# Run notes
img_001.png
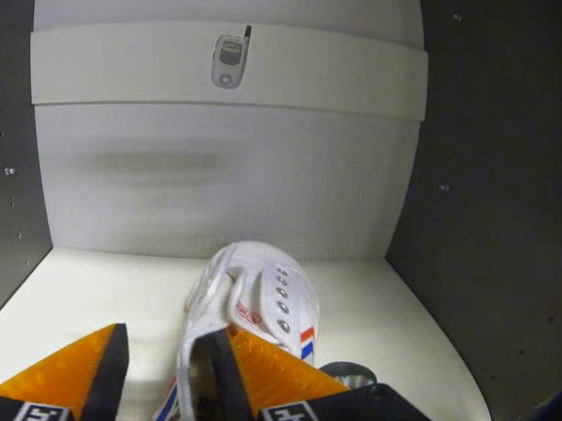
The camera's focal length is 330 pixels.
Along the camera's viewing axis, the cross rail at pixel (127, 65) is 195 millimeters out.
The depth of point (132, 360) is 158 millimeters.
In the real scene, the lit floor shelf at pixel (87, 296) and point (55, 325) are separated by 39 millimeters, point to point.
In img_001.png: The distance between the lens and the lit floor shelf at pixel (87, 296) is 201 millimeters.
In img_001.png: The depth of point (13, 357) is 130 millimeters.
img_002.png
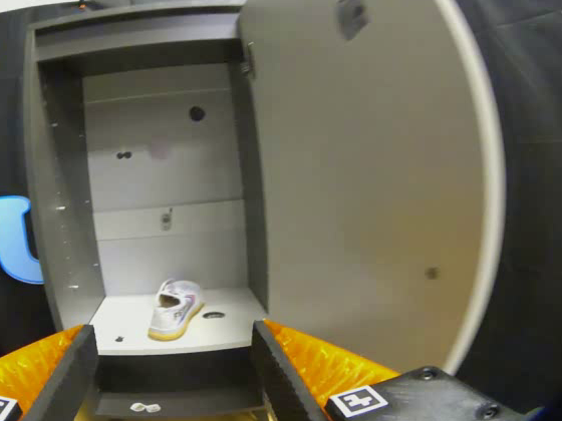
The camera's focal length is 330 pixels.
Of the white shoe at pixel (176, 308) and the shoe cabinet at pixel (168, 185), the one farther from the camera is the shoe cabinet.
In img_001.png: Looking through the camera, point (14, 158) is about 184 millimeters away.
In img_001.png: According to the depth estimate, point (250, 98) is 222 millimeters from the camera.
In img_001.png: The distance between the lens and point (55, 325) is 166 millimeters.
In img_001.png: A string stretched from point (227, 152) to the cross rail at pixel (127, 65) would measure 105 millimeters.
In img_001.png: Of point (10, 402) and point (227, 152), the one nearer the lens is point (10, 402).
